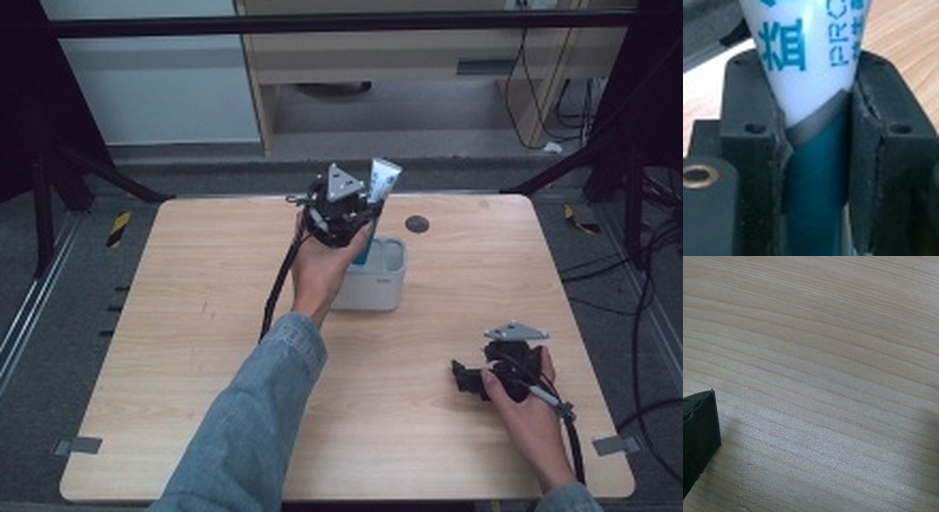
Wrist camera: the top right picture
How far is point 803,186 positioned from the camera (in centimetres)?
9.4

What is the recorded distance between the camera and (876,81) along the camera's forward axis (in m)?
0.093

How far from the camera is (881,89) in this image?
9.0 centimetres

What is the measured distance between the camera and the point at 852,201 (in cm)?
9.4

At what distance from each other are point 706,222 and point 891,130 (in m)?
0.032

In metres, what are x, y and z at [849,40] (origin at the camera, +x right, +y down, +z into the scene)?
(0.006, -0.015, 0.087)

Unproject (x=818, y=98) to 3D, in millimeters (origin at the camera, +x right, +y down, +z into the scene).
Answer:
(1, -5, 90)

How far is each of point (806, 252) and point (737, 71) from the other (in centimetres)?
3.4

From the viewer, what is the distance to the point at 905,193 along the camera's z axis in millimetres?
82

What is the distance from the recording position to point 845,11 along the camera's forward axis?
0.085 m

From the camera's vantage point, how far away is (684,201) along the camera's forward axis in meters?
0.066

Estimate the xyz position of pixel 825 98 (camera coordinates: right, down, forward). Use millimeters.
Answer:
(2, -5, 90)

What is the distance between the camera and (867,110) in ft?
0.281

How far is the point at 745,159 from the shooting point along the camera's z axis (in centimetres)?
7.8
